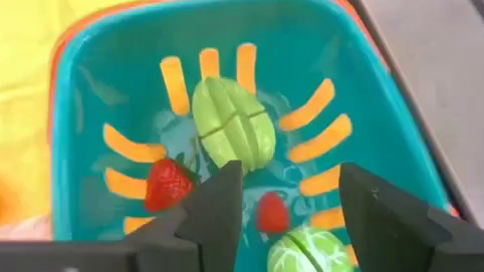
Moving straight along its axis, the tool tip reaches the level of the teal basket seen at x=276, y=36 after 11.9 cm.
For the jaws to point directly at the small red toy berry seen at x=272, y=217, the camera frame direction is down.
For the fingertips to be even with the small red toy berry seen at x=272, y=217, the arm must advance 9.9 cm.
